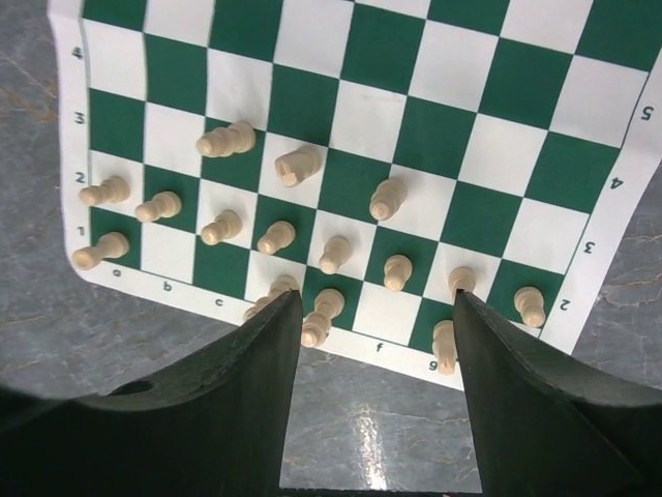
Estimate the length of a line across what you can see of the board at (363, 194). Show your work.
Real size ~ 34.6 cm
Edges: (62, 194), (641, 194)
Size in the image = 641 - 62 = 579 px
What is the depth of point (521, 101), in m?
0.23
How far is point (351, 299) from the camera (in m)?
0.28
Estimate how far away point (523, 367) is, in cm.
8.4
